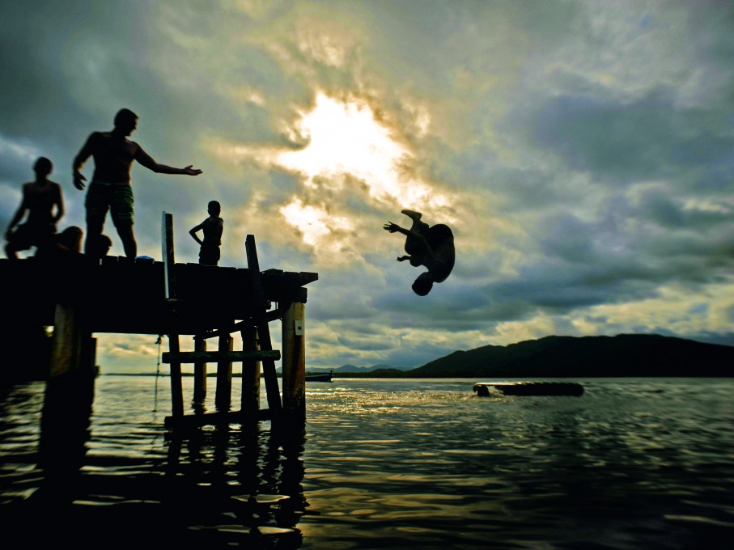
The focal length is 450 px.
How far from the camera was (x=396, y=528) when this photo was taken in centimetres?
409

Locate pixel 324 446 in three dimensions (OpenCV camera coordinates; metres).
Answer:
(-0.85, 3.45, 8.94)

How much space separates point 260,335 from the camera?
8.46 meters

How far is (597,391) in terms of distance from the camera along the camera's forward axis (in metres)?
45.2

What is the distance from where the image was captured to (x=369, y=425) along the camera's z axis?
1322cm

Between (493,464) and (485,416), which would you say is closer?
(493,464)

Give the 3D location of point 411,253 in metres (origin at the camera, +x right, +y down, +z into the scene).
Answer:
(0.97, -0.46, 9.88)

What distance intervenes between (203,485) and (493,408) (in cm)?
1861

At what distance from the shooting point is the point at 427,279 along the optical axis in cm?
942

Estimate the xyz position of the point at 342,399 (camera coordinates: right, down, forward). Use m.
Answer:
(-1.55, 7.91, 28.22)

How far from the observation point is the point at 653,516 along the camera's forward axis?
15.6ft

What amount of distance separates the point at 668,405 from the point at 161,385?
48.6m

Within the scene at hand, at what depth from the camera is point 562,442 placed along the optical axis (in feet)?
33.7

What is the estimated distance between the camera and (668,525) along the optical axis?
4466mm

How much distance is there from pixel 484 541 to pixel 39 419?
1409 cm

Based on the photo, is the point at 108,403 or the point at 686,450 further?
the point at 108,403

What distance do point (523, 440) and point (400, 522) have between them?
7288mm

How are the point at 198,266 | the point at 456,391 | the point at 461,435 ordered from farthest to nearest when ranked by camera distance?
the point at 456,391
the point at 461,435
the point at 198,266

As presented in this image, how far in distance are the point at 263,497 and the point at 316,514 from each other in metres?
0.85

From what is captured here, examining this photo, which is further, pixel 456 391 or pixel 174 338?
pixel 456 391

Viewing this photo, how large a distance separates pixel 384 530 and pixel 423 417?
12.5 m

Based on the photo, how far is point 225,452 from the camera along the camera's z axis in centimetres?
798

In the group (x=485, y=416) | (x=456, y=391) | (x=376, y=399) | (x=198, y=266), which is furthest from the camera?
(x=456, y=391)
